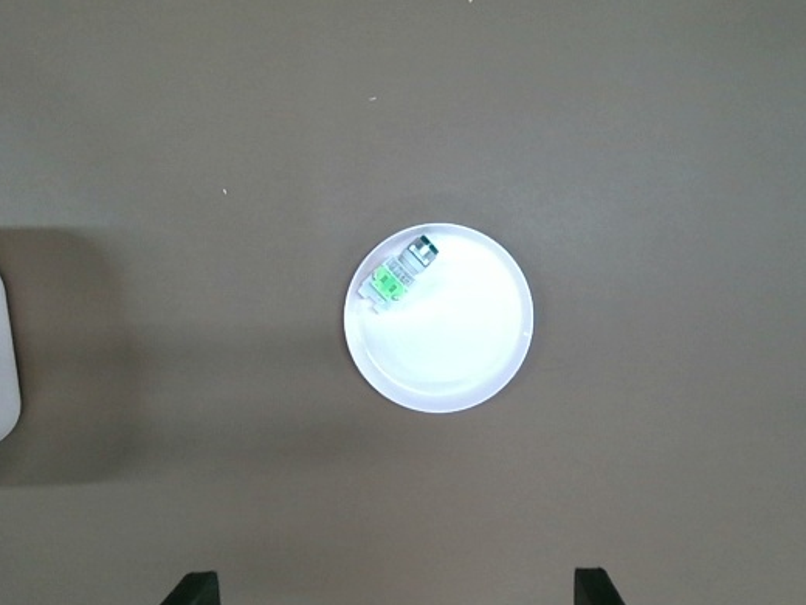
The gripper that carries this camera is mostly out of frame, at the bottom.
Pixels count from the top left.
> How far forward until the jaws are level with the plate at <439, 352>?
approximately 45 cm
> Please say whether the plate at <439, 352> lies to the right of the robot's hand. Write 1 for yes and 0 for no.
1
